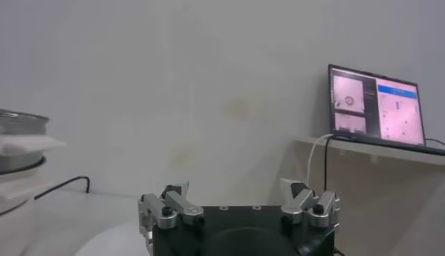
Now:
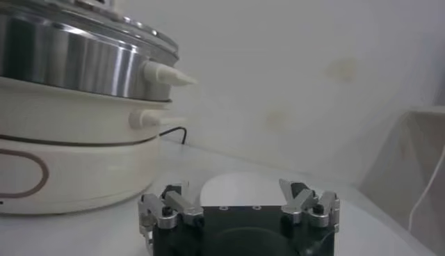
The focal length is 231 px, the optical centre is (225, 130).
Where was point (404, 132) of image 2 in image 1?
[292, 159]
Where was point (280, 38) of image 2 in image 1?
[178, 83]
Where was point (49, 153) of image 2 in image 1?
out of view
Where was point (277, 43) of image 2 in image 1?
[176, 88]
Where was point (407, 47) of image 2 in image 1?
[284, 89]
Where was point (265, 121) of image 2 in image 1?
[171, 160]
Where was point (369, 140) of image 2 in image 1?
[266, 169]
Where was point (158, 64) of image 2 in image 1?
[8, 138]
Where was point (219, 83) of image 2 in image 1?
[122, 128]
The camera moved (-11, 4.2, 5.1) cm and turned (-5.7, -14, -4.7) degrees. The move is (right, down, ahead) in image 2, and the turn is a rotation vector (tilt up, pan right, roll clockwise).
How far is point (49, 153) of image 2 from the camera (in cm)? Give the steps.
Match in image 1: out of view, so can't triangulate
Depth ≈ 23.6 cm
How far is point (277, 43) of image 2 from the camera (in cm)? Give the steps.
Match in image 1: (176, 88)
Lens distortion: small
Without the rotation = (176, 88) rotated by (5.7, 14, 4.7) degrees = (237, 63)
Parallax in x = 237 − 277 = -40 px
Pixels from centre = 237 − 225 = 12 px
Depth = (focal length × move right − pixels from centre × move ahead) / parallax = (231 × (-11) − 12 × 5.1) / (-40) = (-2541 − 61.2) / (-40) = -2602.2 / (-40) = 65.1 cm
